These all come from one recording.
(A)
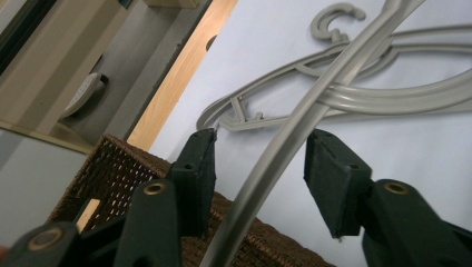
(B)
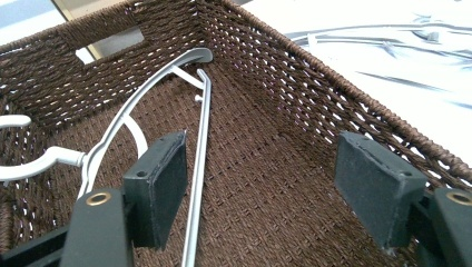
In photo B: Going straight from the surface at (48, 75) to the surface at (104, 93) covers 6.4 cm.
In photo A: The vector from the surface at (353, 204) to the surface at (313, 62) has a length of 29.6 cm.
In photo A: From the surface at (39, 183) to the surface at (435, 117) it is 156.6 cm.
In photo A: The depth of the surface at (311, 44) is 36.4 cm.
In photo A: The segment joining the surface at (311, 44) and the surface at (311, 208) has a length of 23.8 cm.
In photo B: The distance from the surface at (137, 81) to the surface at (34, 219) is 20.1 cm.
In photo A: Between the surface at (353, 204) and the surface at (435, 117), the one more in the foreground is the surface at (353, 204).
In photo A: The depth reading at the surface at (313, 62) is 33.4 cm.
